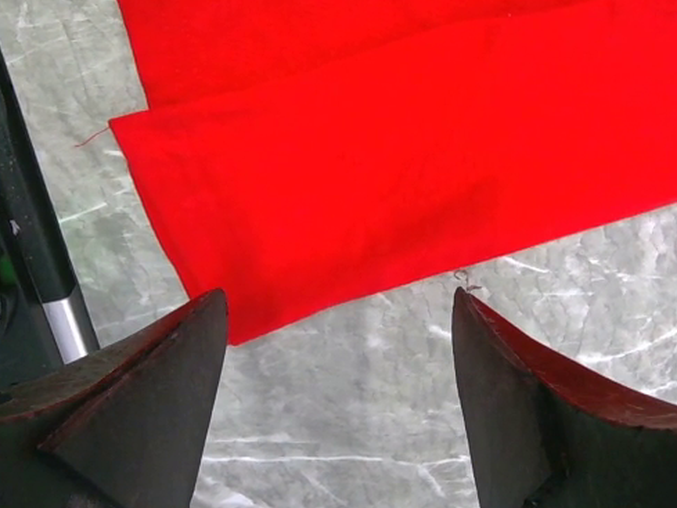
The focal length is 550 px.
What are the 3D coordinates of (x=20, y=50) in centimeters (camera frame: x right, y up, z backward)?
(-10.3, 6.6, -17.6)

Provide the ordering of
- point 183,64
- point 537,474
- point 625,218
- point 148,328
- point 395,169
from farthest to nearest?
point 625,218 → point 395,169 → point 183,64 → point 148,328 → point 537,474

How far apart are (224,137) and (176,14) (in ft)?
0.141

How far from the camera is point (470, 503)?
0.299 metres

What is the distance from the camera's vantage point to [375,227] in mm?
217

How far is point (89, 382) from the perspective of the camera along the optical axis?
0.086 meters

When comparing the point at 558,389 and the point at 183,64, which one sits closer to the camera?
the point at 558,389

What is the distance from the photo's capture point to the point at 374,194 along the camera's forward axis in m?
0.212

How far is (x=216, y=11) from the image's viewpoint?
177 millimetres

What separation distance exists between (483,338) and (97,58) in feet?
0.503

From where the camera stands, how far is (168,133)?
0.192 metres

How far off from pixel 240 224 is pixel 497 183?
0.104 m

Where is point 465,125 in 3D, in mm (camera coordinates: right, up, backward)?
(49, 49, -206)

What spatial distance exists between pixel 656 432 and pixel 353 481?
25.3cm

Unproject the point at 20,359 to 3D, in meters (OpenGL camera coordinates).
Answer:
(-0.122, -0.040, -0.213)

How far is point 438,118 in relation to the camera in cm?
20.3

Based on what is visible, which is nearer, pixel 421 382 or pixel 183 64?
pixel 183 64

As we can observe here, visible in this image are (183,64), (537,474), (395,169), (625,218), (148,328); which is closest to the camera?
(537,474)

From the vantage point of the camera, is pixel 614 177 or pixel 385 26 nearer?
pixel 385 26

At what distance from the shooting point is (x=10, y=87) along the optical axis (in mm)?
180

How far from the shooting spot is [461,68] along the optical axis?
197 mm

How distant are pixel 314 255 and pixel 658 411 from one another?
6.28 inches

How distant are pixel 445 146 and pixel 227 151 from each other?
82mm
